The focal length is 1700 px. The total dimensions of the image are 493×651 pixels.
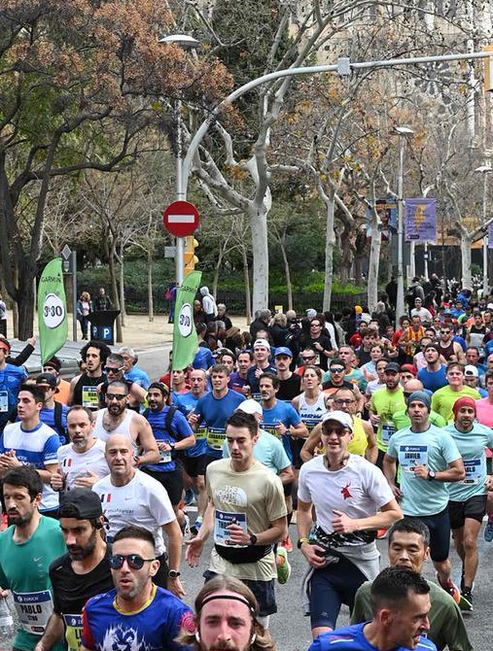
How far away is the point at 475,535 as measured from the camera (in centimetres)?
1295

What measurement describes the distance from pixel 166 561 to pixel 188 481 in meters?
7.80

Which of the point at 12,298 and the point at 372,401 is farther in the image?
the point at 12,298

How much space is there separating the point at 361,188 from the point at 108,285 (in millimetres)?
12587

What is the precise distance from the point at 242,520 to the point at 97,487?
86 cm

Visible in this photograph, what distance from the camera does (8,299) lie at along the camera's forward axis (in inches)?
1732

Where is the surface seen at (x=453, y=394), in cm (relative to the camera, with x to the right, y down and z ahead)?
(179, 60, 1484)

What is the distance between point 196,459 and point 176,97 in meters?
19.6

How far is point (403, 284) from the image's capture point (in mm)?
47190

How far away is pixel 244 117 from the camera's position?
45068 mm

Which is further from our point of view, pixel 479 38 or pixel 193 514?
pixel 479 38

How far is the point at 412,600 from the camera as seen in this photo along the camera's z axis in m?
5.82

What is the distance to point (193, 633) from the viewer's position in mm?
6285

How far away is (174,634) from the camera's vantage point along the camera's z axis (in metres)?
6.26

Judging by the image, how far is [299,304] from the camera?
74481 millimetres

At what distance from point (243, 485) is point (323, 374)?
10.2m

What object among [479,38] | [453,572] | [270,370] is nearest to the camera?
[453,572]

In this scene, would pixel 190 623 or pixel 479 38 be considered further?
pixel 479 38

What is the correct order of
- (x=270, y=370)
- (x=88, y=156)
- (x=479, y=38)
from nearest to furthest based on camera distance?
1. (x=270, y=370)
2. (x=479, y=38)
3. (x=88, y=156)

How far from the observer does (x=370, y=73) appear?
49524 millimetres

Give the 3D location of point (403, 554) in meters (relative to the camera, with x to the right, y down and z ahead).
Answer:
(0.66, 0.97, 7.19)

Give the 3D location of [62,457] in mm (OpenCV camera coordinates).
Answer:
(-1156, 829, 10668)

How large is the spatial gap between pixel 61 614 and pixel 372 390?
9865 mm
